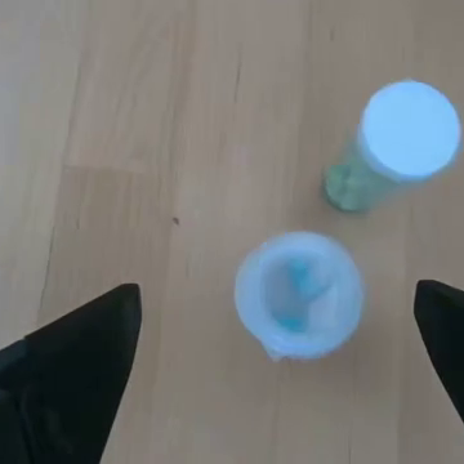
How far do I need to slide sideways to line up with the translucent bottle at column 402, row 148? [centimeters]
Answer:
Right by 3.0 centimeters.
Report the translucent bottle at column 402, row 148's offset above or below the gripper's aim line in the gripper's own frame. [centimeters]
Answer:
Up by 3.8 centimeters.
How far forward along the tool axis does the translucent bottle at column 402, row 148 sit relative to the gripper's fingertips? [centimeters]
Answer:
1.2 centimeters.
